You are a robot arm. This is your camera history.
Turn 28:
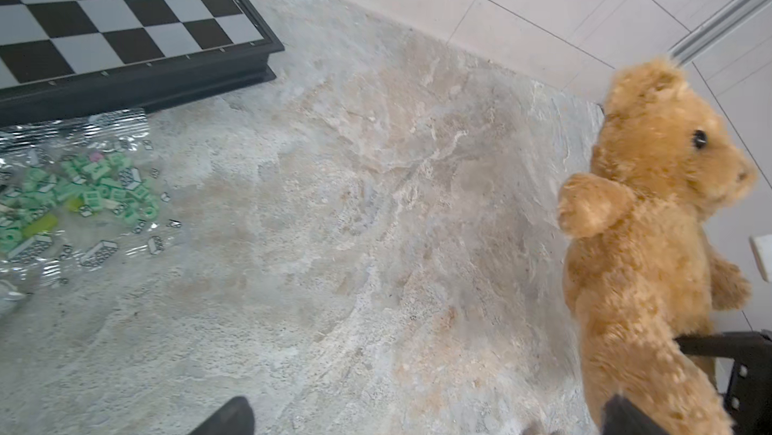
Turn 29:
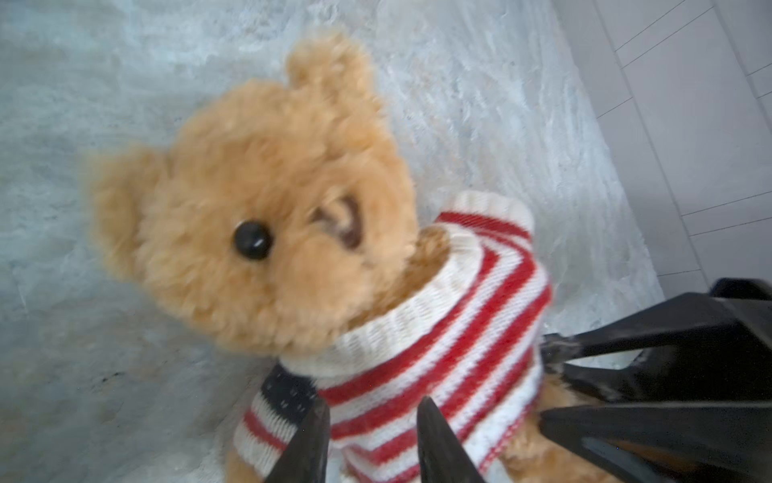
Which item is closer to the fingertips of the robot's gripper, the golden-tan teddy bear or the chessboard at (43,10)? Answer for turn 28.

the golden-tan teddy bear

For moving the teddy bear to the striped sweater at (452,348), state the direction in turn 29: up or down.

down

